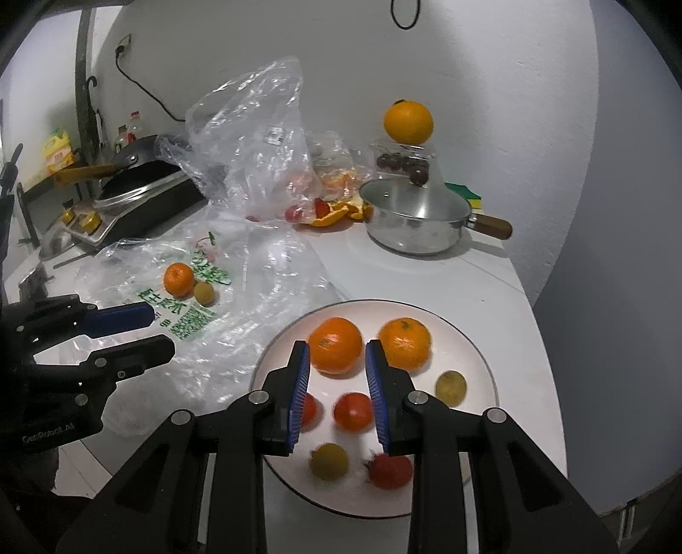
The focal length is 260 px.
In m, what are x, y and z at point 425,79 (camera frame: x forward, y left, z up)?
(0.430, -0.194, 0.438)

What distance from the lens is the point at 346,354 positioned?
181 mm

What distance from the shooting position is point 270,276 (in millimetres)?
230

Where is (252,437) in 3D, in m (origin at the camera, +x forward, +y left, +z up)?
(0.060, 0.023, -0.044)

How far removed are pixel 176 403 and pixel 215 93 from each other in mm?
382

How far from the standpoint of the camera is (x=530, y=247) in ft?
1.915

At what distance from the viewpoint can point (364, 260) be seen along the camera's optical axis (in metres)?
0.340

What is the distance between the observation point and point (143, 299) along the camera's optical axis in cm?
27.1

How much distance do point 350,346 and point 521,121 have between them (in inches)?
24.67

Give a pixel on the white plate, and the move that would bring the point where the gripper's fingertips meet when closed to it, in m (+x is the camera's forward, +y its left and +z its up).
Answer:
[478, 354], offset (0.053, -0.111, -0.023)

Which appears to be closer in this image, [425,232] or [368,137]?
[425,232]

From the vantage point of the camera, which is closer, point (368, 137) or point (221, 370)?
point (221, 370)

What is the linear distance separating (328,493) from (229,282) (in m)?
0.253

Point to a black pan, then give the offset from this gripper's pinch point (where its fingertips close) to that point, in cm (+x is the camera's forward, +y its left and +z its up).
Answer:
(141, 179), offset (27.4, 40.3, 24.2)

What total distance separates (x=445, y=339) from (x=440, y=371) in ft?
0.090

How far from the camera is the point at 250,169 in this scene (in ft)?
1.180

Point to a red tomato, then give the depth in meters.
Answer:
(390, 471), 0.120 meters

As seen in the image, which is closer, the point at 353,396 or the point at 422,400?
the point at 422,400

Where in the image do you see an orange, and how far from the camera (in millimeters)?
(408, 122), 397 millimeters

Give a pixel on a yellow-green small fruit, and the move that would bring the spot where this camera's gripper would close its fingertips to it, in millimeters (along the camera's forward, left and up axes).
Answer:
(328,460), offset (-1, 6, -70)

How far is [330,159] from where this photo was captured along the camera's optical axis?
43.8 centimetres

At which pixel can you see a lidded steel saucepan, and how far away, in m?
[416,222], 0.302 m

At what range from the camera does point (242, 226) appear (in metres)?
0.309
